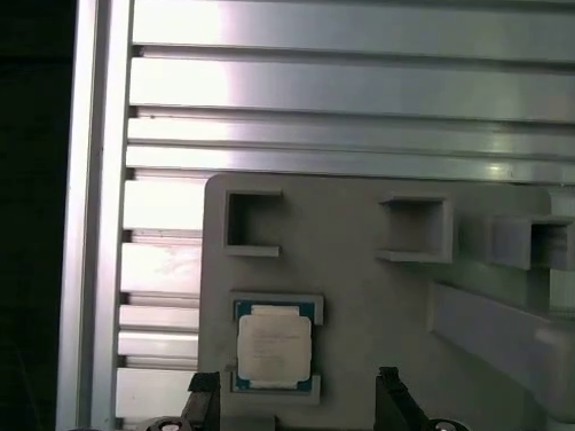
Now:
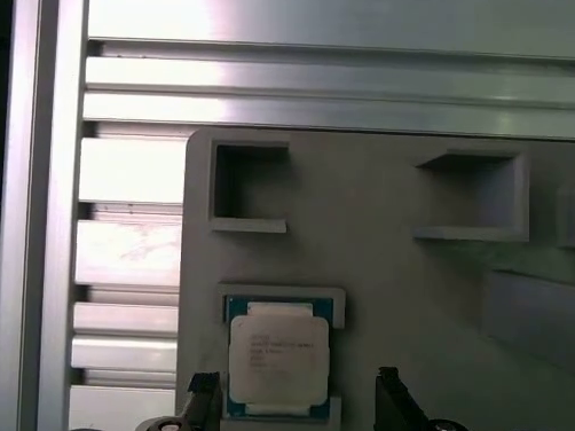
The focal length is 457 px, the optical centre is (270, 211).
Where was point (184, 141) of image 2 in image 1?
[203, 183]
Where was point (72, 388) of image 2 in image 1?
[119, 370]
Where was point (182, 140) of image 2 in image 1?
[202, 181]
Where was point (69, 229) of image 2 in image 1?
[115, 251]
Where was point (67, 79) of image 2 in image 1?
[113, 136]
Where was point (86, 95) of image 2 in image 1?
[128, 148]
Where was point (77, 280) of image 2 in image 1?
[121, 288]
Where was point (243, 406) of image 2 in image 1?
[248, 382]
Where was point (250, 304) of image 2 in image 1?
[253, 306]
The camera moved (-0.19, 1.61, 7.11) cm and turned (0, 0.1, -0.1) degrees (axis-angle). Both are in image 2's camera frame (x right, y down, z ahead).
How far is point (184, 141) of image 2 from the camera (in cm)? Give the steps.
Same point in image 1: (203, 183)
Lens distortion: small
Without the rotation = (203, 183) rotated by (0, -0.1, 0.1) degrees = (202, 183)
Parallax in y = 183 - 141 = 42 px
Pixels from centre = 183 - 211 = -28 px
Depth = (focal length * move down - pixels from centre * move ahead) / parallax = (457 * 1.61 - (-28) * 7.11) / 42 = (735.77 - (-199.08)) / 42 = 934.85 / 42 = 22.3 cm
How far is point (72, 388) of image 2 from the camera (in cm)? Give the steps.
Same point in image 1: (119, 370)
Lens distortion: small
Without the rotation = (119, 370) rotated by (0, -0.1, 0.1) degrees = (118, 370)
Parallax in x = 118 - 72 = 46 px
Pixels from centre = 118 - 270 = -152 px
Depth = (focal length * move right - pixels from centre * move ahead) / parallax = (457 * (-0.19) - (-152) * 7.11) / 46 = (-86.83 - (-1080.72)) / 46 = 993.89 / 46 = 21.6 cm
